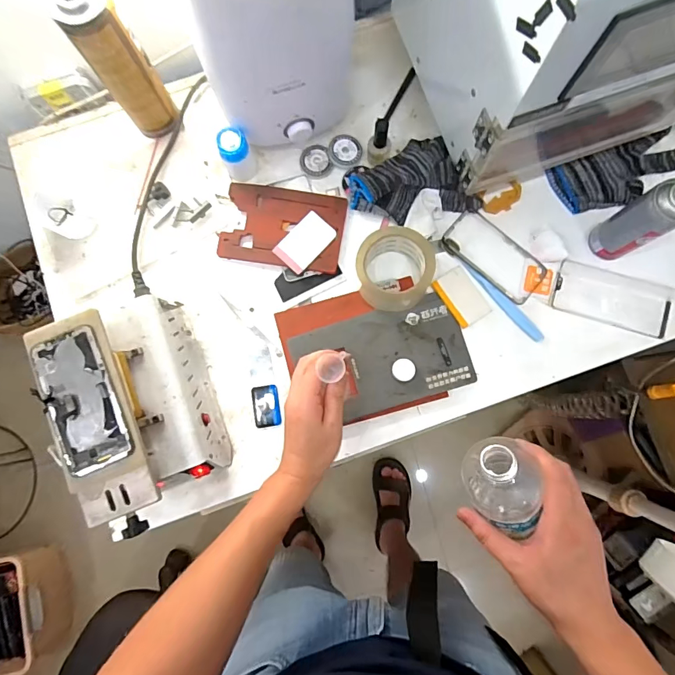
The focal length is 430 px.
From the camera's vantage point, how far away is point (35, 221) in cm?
59.1

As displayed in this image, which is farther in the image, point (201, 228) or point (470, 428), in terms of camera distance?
point (470, 428)

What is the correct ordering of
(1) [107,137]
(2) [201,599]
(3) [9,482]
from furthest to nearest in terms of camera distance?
1. (3) [9,482]
2. (1) [107,137]
3. (2) [201,599]

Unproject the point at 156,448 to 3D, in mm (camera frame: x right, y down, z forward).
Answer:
(-204, 125, 486)

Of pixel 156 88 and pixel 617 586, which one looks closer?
pixel 156 88

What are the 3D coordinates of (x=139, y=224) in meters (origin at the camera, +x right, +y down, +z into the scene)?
(-0.272, -0.156, 0.594)

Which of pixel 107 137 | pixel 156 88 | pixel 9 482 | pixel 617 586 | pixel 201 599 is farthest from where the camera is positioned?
pixel 9 482

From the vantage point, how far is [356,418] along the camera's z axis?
1.827 ft

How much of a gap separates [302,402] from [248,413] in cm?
15.9

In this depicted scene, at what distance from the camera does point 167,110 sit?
59.3cm

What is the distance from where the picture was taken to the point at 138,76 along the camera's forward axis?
0.518 m

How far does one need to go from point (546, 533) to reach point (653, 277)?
0.425 meters

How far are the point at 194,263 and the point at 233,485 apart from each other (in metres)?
0.302

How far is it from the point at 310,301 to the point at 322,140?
0.232 metres

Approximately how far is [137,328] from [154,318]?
2.3 centimetres

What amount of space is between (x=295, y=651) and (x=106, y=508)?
24.7 centimetres

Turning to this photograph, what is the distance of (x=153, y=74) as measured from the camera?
549mm

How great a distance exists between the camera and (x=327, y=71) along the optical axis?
500 millimetres

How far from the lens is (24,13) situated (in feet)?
1.726

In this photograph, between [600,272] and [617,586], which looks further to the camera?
[617,586]

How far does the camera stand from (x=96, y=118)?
632mm

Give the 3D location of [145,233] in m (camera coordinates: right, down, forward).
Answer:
(-0.263, -0.143, 0.593)

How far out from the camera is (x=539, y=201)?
0.597 metres
